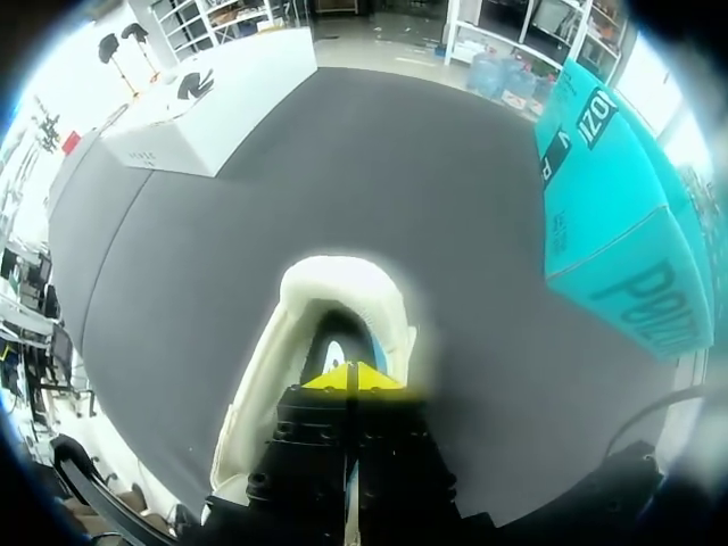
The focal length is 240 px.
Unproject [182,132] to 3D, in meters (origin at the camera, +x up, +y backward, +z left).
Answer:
(0.153, -0.171, 0.186)

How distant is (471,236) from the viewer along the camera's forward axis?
0.203 metres

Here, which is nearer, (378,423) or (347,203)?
(378,423)

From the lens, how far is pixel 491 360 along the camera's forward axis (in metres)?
0.170

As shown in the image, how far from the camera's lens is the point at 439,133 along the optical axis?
245 millimetres

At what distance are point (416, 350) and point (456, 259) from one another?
8.5 cm

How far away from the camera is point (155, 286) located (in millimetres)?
209

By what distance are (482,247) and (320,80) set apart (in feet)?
1.199

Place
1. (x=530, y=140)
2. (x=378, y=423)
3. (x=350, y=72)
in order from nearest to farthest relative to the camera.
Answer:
(x=378, y=423) < (x=530, y=140) < (x=350, y=72)

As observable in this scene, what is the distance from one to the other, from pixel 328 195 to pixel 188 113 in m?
0.187

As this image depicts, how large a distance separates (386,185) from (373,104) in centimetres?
15.5

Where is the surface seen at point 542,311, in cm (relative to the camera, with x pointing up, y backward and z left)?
(-3.3, -17.7, -17.6)

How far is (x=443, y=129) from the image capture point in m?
0.248

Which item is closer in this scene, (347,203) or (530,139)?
(347,203)

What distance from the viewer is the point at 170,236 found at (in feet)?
0.744

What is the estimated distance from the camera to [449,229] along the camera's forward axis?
20.6cm

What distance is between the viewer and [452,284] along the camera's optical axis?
191 millimetres

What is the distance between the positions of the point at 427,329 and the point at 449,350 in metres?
0.026

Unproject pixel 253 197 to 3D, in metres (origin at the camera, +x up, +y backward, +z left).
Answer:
(0.084, -0.230, 0.110)

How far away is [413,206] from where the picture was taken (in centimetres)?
21.5

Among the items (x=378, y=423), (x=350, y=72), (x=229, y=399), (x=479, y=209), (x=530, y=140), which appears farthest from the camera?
(x=350, y=72)

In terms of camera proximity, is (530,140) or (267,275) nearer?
(267,275)

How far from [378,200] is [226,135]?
21.2 cm
